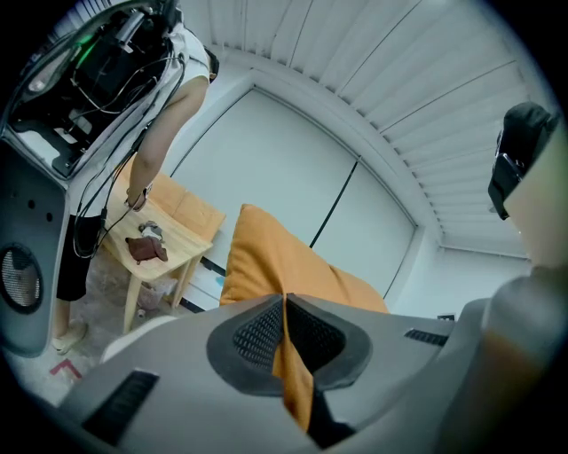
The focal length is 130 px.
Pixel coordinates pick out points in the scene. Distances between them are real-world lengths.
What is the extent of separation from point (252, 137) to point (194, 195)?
89.0 centimetres

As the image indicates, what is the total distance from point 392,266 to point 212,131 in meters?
3.101

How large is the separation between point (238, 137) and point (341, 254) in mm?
1801

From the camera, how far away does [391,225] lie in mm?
1721

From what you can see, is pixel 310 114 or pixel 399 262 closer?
pixel 310 114

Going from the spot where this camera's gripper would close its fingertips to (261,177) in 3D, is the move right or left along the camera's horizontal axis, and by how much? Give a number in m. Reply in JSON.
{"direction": "left", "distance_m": 0.240}

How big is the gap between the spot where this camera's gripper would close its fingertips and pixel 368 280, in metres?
2.069

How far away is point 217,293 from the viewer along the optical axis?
1.089 meters

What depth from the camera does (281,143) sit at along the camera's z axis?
1.374 metres

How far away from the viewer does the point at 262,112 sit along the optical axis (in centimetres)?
131.5

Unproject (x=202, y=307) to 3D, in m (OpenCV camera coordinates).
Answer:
(-0.750, 0.733, 1.031)

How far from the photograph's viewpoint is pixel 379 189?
1.660 m

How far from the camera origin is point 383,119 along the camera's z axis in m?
1.120

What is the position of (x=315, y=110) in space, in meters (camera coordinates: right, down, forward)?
(0.395, -1.465, 1.314)

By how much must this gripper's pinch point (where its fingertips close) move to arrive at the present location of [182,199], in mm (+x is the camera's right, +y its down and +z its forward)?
(-872, -300, 866)

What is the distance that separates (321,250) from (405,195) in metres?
1.604

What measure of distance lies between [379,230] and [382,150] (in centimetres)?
109.9

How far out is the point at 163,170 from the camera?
39.67 inches

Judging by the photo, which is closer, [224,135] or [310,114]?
[224,135]

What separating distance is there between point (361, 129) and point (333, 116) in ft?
1.249

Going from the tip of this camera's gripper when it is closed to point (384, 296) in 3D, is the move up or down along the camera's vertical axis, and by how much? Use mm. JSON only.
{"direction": "down", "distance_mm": 1061}

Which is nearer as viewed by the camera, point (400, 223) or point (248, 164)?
point (248, 164)

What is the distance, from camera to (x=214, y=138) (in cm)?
122.0

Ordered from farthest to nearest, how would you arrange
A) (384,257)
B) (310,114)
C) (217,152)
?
(384,257) > (310,114) > (217,152)

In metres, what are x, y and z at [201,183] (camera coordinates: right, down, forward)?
(-0.848, -0.461, 1.215)

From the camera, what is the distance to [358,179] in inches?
62.27

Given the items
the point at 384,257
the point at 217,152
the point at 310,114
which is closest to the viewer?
the point at 217,152
